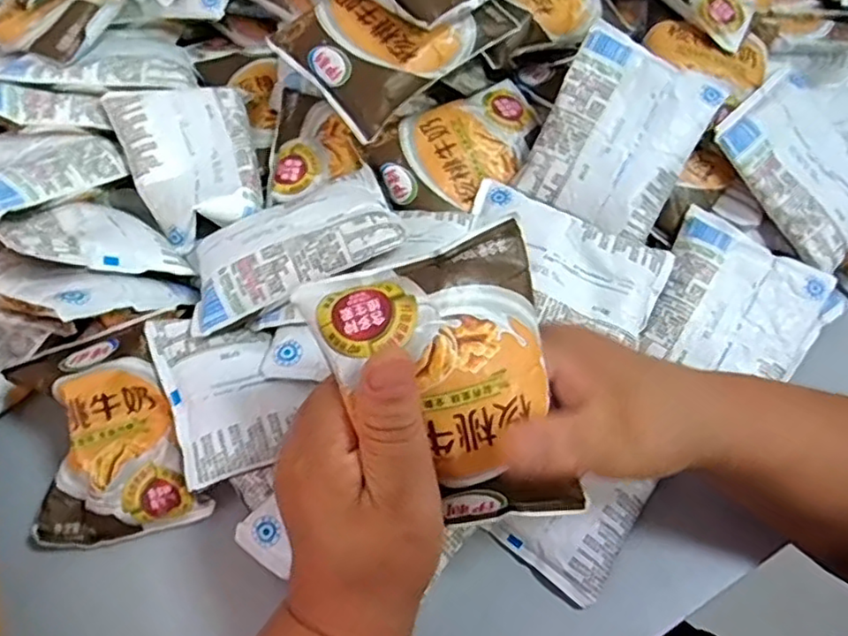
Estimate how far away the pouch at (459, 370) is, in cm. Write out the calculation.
Opposite edges: (482, 229), (574, 513)
Real size ≈ 12.2 cm
Apparent size = sqrt((574 - 482)^2 + (513 - 229)^2) = 299 px
Focal length ≈ 640 px
Depth = focal length * real size / apparent size = 640 * 12.2 / 299 = 26.1 cm
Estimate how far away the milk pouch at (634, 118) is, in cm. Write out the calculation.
Opposite edges: (660, 58), (575, 217)
Real size ≈ 11.7 cm
Apparent size = sqrt((660 - 575)^2 + (217 - 58)^2) = 180 px
Depth = focal length * real size / apparent size = 640 * 11.7 / 180 = 41.6 cm
